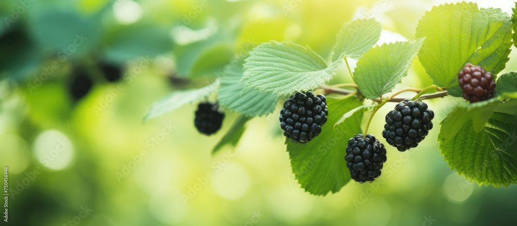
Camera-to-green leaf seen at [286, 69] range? roughly 23.5 centimeters
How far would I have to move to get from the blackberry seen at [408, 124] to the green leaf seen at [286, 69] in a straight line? roughly 6.0 centimeters
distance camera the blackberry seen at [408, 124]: roughly 20.9 centimeters
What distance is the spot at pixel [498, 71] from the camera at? roughly 21.7 centimeters
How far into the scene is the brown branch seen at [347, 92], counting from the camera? roughly 27.3 centimeters
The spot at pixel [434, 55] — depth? roughly 22.2 centimeters
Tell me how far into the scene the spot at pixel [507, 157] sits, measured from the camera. roughly 22.6 centimeters
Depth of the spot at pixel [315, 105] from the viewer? roughly 23.7 centimeters
